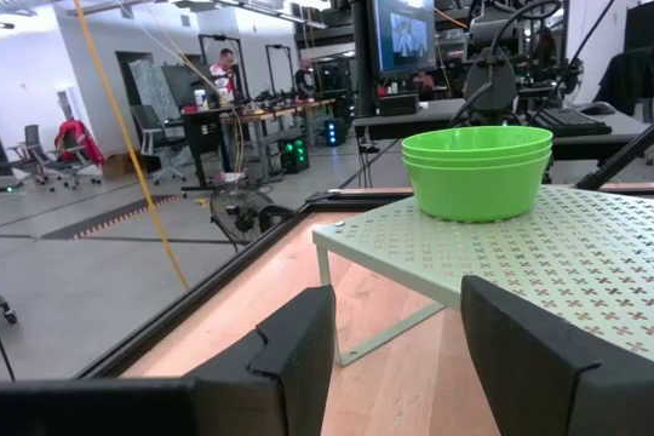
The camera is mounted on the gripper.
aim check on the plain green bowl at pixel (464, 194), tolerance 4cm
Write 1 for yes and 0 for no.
0
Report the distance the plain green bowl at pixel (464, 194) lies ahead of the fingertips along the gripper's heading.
The approach depth from the fingertips to the plain green bowl at pixel (464, 194) is about 17.9cm.
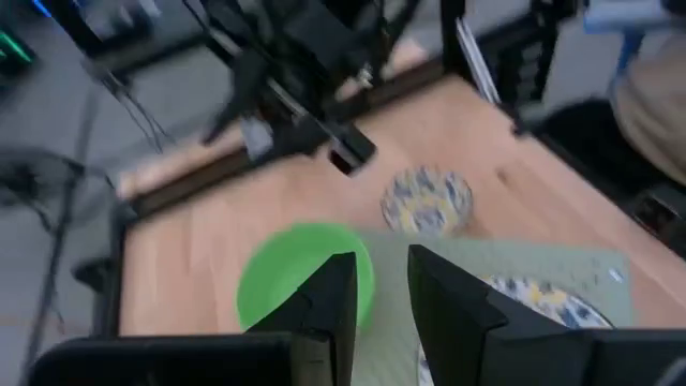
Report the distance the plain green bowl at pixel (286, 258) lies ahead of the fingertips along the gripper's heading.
The approach depth from the fingertips to the plain green bowl is about 18.9cm.
